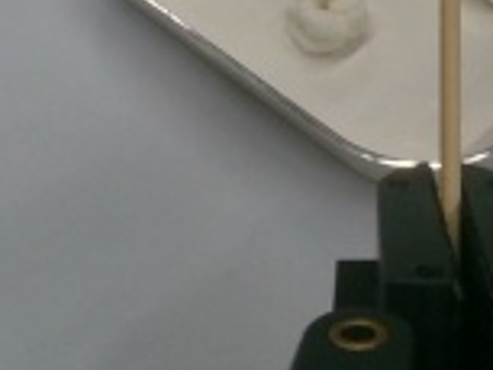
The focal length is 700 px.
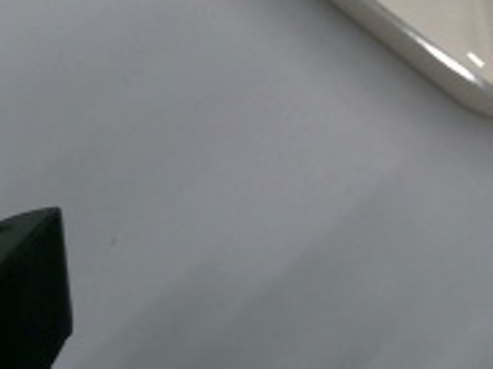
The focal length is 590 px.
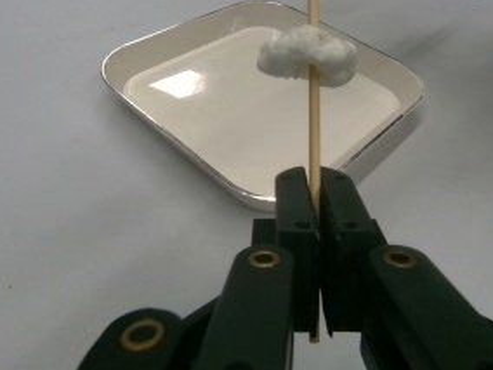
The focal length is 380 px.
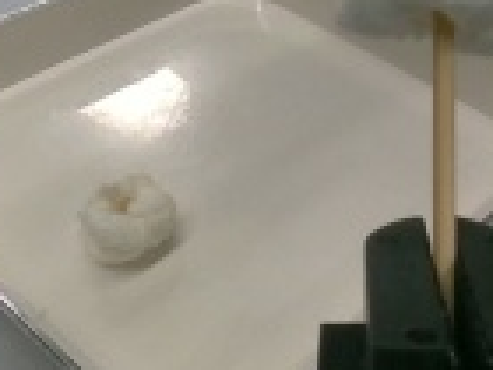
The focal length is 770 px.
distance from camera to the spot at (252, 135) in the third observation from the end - 0.153 m
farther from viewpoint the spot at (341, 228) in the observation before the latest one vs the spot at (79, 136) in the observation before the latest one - the spot at (79, 136) in the observation before the latest one
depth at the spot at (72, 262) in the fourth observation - 0.188 m
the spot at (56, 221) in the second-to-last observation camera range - 0.169 m
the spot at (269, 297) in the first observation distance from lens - 0.157 m
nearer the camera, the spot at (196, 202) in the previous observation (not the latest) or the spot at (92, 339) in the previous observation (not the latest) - the spot at (92, 339) in the previous observation (not the latest)
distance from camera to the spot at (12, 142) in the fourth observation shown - 0.222 m
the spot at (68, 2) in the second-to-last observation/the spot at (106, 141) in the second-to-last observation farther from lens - the spot at (68, 2) in the second-to-last observation
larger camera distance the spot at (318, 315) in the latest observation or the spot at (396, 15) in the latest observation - the spot at (318, 315) in the latest observation
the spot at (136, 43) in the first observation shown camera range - 0.209 m
